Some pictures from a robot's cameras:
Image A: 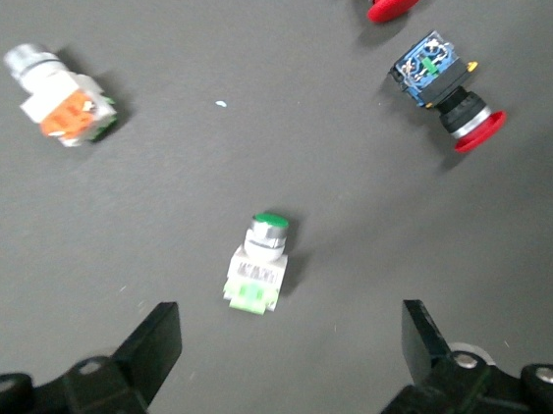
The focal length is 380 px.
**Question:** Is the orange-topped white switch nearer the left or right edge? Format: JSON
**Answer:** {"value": "left"}

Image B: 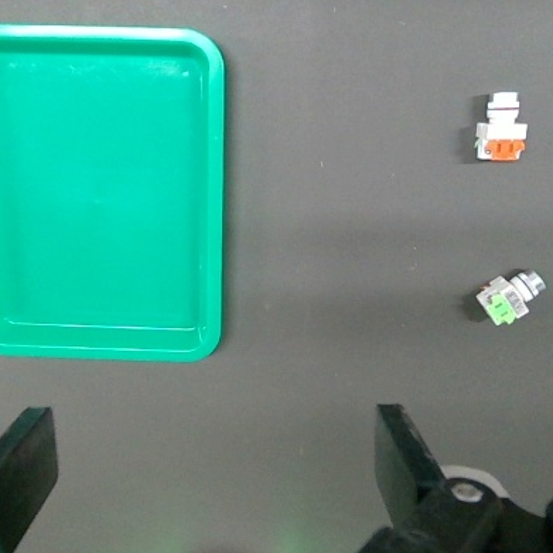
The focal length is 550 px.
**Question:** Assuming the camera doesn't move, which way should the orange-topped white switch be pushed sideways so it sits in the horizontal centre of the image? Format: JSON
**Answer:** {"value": "left"}

